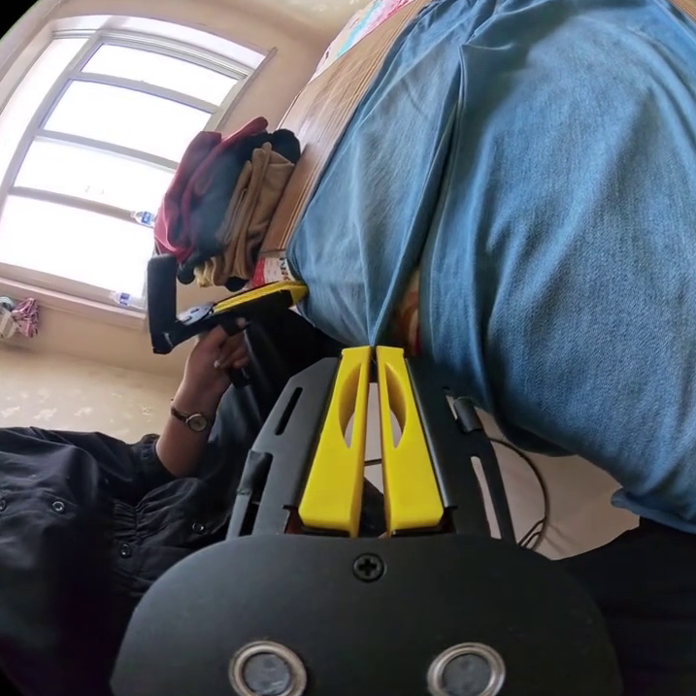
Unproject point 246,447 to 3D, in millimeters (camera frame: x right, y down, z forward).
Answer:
(-140, 132, 342)

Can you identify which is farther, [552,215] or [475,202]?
[475,202]

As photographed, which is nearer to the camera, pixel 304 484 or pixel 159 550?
pixel 304 484

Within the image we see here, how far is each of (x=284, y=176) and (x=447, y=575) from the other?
0.620 metres

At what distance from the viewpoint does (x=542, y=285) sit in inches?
3.95

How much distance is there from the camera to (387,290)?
0.182 m

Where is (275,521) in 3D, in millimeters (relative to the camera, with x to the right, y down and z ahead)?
(-18, 41, 56)

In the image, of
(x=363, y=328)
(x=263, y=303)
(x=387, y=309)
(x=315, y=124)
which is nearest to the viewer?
(x=387, y=309)

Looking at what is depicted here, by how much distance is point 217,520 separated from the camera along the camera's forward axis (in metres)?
0.245

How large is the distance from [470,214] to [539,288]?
2.44 inches

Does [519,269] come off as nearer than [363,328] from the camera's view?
Yes

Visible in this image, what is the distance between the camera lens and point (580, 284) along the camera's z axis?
0.087 m

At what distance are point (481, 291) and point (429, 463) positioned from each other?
0.314ft

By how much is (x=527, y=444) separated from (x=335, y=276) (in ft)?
0.665

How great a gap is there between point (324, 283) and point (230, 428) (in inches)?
10.06

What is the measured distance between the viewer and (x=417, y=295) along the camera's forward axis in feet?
0.550

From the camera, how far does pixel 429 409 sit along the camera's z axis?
0.085 m

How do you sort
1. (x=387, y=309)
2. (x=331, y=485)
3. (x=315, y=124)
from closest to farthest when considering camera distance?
(x=331, y=485)
(x=387, y=309)
(x=315, y=124)

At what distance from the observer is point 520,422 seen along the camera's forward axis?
130mm

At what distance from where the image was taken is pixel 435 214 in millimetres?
160

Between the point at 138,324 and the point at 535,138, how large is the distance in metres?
1.709

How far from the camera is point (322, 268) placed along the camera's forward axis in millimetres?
265

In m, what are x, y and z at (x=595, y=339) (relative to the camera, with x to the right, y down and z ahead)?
(0.101, -0.005, 0.083)
